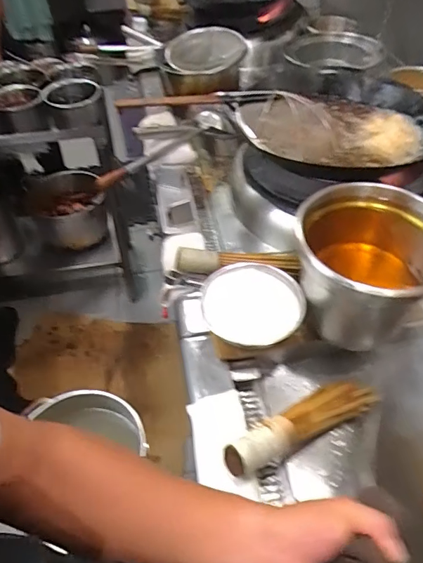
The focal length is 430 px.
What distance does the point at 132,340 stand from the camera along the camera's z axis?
1.75 meters

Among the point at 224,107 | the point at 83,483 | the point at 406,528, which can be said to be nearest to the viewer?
the point at 83,483

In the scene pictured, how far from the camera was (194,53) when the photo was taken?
1290 mm

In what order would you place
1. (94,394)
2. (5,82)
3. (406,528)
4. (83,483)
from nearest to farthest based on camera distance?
(83,483) < (406,528) < (94,394) < (5,82)

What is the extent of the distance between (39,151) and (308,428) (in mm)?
1480

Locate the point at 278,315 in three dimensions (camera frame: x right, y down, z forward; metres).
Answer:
(0.130, 0.066, 0.832)

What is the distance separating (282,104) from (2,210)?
3.700ft

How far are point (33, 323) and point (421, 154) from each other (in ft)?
4.83

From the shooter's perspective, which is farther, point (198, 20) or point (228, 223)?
point (198, 20)

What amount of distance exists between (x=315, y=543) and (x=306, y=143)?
79.1 cm

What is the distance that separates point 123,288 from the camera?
6.282ft

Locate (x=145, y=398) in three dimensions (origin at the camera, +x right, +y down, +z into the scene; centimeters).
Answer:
(-23.1, 41.1, 151.4)

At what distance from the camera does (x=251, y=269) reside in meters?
0.77

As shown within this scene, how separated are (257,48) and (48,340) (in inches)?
52.36

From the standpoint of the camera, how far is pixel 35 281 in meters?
1.74

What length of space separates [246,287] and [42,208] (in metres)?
1.15

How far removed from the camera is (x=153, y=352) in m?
1.70

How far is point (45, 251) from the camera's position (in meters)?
1.68

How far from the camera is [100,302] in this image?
1.84m

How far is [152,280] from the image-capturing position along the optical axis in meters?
1.91

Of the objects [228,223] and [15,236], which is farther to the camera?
[15,236]

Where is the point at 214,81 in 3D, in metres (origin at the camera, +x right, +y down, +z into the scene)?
(0.010, -0.606, 1.303)

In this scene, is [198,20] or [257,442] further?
[198,20]
